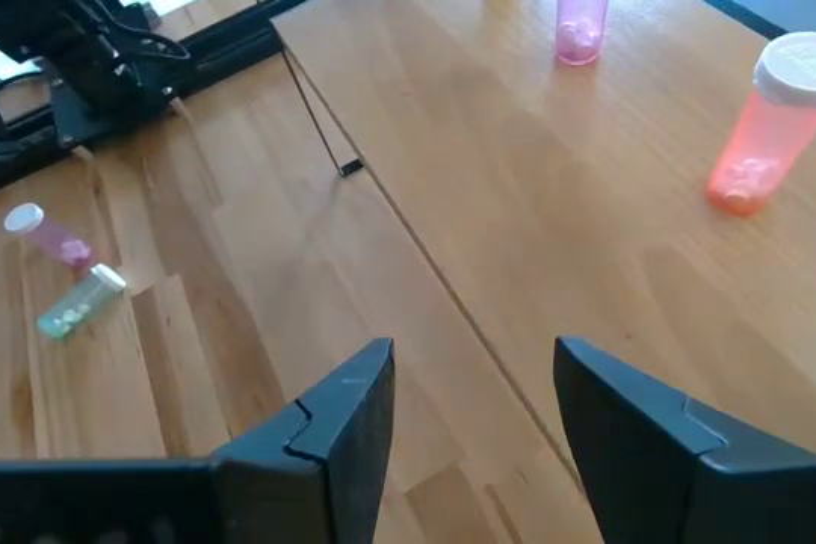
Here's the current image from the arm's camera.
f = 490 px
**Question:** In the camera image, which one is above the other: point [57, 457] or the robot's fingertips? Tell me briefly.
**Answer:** The robot's fingertips appear above point [57, 457] in the camera image.

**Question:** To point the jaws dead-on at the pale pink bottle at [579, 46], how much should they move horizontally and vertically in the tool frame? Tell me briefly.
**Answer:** It needs 59 mm to the right and 75 mm up.

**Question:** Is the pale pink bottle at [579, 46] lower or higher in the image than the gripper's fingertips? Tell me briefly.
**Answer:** In the image, the pale pink bottle at [579, 46] appears higher than the gripper's fingertips.

